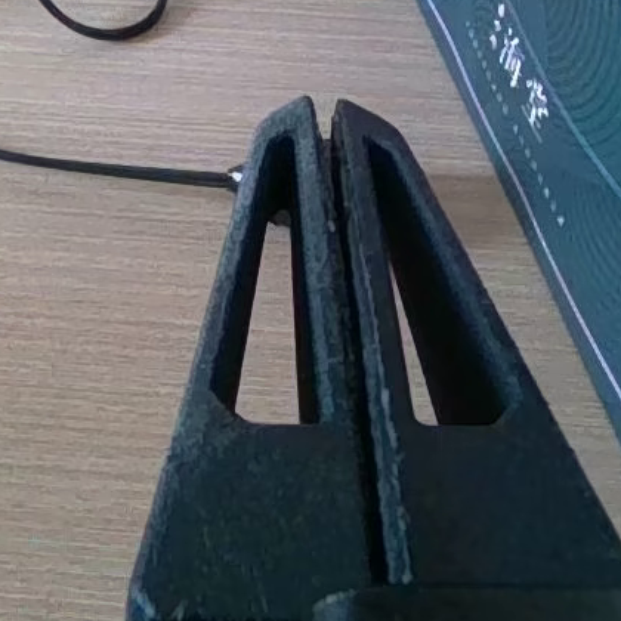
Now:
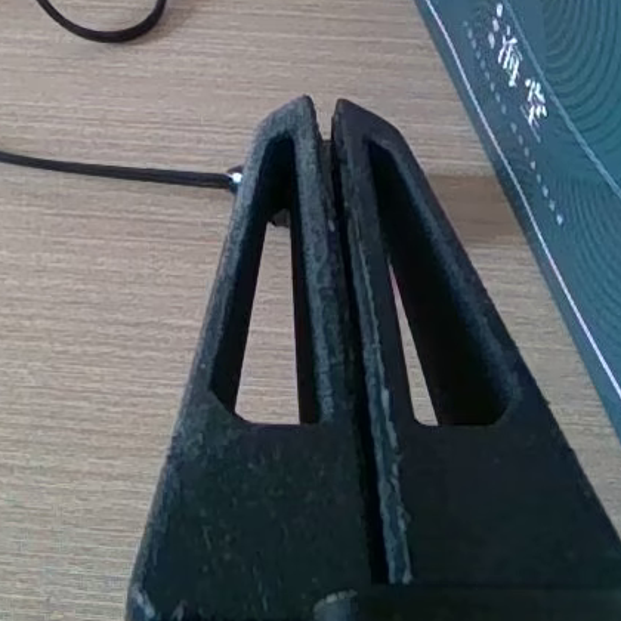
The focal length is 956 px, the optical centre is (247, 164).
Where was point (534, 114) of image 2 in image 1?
[536, 115]
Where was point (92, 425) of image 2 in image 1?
[92, 424]
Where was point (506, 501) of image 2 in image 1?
on the gripper
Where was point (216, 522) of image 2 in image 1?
on the gripper
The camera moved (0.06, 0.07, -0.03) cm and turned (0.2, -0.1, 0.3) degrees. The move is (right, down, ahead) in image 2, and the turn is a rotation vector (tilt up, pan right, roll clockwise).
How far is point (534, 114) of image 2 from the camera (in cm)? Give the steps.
Same point in image 1: (536, 115)
Lens distortion: small
Without the rotation = (536, 115) rotated by (-0.2, 0.1, -0.3) degrees = (538, 117)
Parallax in x = 538 - 534 = 4 px, too small to triangulate
Depth ~ 28.2 cm
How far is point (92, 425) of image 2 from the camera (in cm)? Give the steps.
Same point in image 1: (92, 424)
Lens distortion: small
Without the rotation = (92, 424) rotated by (-0.2, 0.1, -0.3) degrees = (95, 428)
Parallax in x = 95 - 92 = 3 px, too small to triangulate
Depth ~ 25.2 cm
